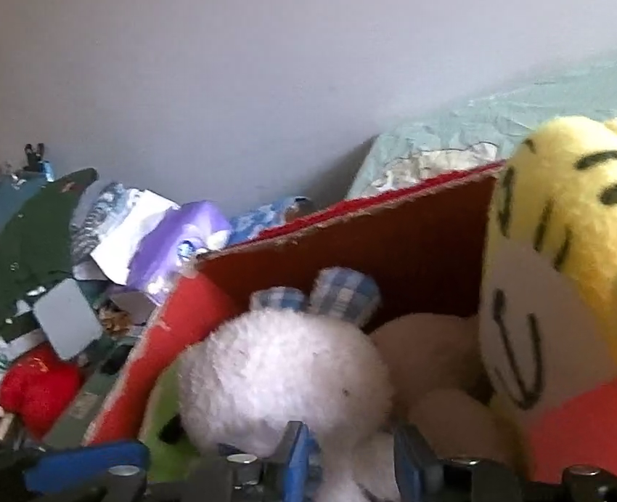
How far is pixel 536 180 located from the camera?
13.8 centimetres

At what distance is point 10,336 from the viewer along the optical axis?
2.236ft

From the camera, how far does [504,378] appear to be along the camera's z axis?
0.530 feet

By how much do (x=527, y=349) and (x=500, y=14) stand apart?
487 mm

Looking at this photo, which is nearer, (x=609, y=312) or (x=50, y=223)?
(x=609, y=312)

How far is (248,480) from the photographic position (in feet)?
0.309

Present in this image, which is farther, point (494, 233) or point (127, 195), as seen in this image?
point (127, 195)

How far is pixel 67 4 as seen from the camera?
0.669m

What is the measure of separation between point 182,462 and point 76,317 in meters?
0.410

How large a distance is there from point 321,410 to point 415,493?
0.279ft

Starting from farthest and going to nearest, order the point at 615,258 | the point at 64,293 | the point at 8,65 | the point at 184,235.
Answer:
the point at 8,65
the point at 184,235
the point at 64,293
the point at 615,258

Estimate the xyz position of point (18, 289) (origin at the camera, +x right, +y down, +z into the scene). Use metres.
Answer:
(-0.391, 0.043, 0.656)

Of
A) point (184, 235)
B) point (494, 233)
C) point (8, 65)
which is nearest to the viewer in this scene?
point (494, 233)

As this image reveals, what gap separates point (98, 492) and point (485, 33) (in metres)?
0.579

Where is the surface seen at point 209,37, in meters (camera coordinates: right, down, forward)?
(-0.129, -0.273, 0.649)

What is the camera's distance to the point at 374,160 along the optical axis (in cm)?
59.8

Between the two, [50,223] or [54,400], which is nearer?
[54,400]

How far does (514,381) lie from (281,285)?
0.565 feet

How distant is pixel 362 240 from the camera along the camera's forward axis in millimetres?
263

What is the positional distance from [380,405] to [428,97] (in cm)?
49.2

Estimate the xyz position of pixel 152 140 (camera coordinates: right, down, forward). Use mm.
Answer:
(-238, -170, 793)

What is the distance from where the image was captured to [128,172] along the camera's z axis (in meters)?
0.852

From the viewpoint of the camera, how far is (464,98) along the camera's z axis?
59.2 cm
